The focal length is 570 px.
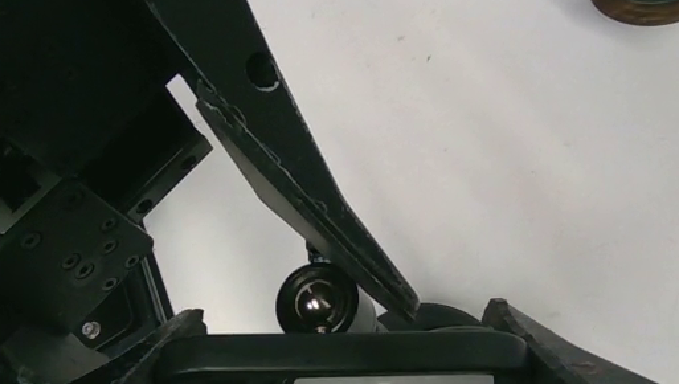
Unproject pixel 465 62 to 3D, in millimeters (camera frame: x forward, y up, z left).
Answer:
(456, 100, -99)

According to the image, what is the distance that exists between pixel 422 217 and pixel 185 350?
0.312 m

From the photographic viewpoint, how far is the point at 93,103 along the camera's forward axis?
143mm

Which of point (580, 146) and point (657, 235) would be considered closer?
point (657, 235)

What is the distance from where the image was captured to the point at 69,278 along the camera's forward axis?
166mm

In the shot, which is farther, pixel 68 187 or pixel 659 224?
pixel 659 224

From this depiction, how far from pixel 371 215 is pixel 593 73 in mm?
189

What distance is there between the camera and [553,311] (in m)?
0.340

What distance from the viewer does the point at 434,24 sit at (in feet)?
1.596

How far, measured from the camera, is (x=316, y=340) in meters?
0.101

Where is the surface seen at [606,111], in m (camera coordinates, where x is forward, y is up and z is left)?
(0.395, 0.055, -0.184)

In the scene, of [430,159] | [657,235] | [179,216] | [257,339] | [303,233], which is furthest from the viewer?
[179,216]

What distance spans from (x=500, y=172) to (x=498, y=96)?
67 millimetres

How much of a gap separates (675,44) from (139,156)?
0.383 meters

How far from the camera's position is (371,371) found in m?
0.098

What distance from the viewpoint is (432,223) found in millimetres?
397

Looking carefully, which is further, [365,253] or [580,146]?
[580,146]

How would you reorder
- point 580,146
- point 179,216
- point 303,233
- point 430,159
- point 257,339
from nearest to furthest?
point 257,339 < point 303,233 < point 580,146 < point 430,159 < point 179,216

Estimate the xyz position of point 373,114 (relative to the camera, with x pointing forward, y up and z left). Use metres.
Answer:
(0.462, 0.061, -0.028)

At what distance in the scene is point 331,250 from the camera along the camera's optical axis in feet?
0.533

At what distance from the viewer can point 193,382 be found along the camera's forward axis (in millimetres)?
102

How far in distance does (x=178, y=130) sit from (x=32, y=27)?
0.203ft

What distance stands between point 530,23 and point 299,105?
0.195m
